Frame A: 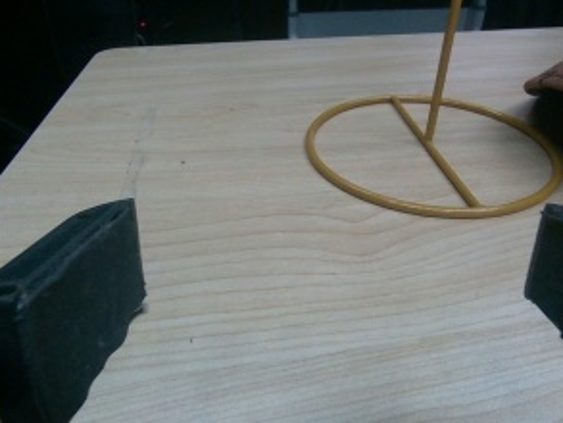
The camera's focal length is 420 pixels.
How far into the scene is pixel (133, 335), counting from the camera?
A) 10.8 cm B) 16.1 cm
B
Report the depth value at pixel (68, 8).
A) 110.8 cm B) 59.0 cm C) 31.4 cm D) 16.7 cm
A
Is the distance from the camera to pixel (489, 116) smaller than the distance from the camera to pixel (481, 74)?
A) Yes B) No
A
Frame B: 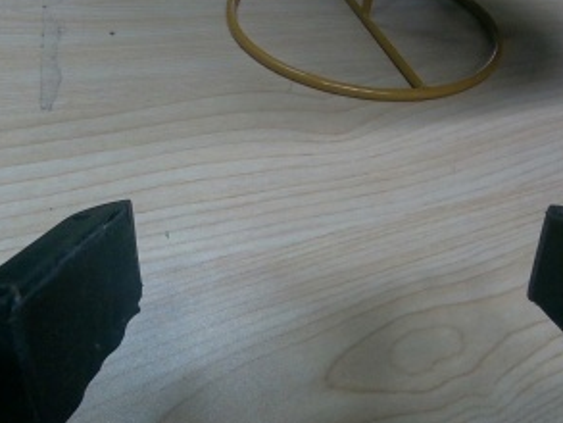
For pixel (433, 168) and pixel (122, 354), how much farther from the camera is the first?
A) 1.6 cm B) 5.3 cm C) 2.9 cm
B
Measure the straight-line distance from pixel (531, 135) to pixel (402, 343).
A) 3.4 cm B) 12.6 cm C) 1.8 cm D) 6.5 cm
B
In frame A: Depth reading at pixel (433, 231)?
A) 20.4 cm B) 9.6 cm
A
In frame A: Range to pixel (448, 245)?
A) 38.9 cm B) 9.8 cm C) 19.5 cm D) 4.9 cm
C
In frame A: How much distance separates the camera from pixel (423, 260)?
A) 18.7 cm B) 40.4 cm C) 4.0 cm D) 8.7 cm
A
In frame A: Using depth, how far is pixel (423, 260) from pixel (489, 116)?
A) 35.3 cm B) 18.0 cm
B
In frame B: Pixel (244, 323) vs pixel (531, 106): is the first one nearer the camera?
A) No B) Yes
B
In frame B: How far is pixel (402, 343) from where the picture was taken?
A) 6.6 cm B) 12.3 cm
B
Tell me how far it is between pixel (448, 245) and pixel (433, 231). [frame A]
1.1 cm
